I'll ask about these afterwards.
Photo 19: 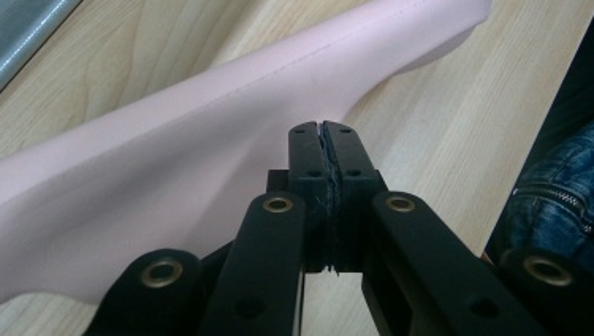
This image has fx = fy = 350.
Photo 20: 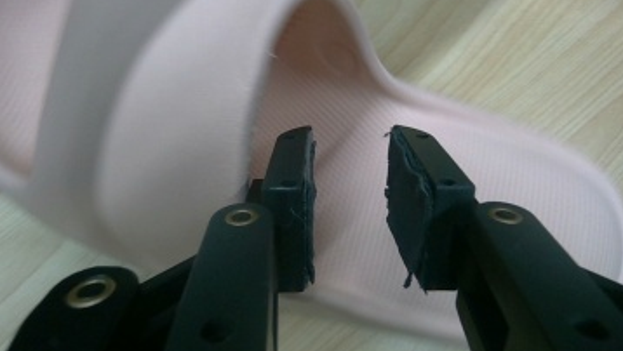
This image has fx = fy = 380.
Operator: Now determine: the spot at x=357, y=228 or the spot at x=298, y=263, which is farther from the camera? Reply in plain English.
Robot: The spot at x=357, y=228 is farther.
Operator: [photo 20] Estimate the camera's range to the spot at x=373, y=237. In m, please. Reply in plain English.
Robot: It's 0.159 m away.
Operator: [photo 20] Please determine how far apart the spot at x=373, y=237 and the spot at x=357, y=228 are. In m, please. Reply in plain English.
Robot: Best guess: 0.008 m.
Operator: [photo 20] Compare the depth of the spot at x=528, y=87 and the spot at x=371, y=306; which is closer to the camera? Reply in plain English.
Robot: The spot at x=371, y=306, by the look of it.
